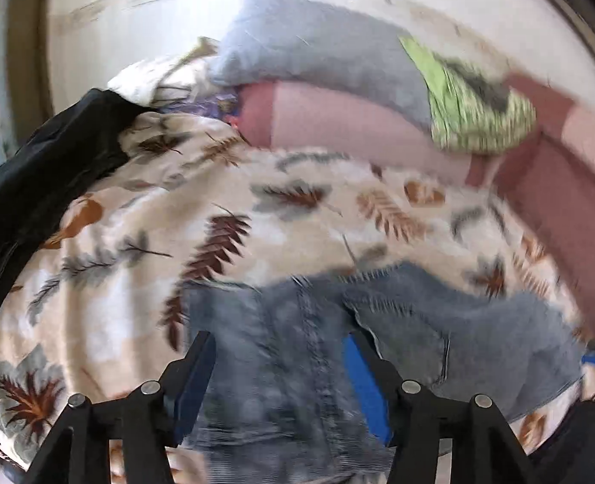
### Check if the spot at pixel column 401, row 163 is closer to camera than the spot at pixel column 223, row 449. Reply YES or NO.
NO

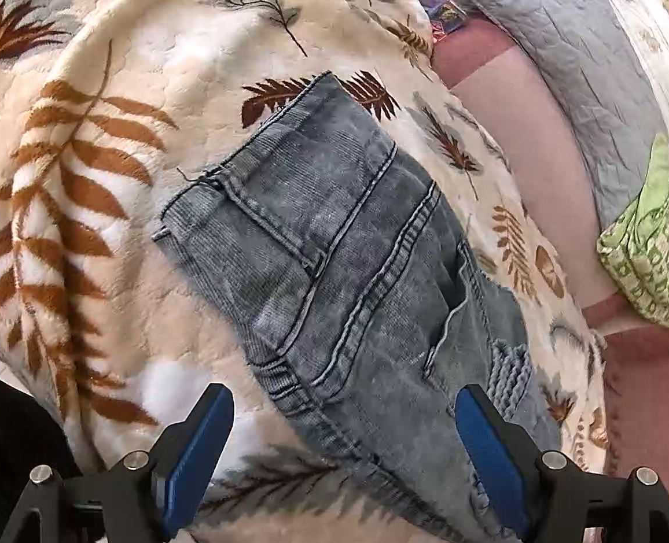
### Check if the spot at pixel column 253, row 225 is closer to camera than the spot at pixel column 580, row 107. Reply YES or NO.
YES

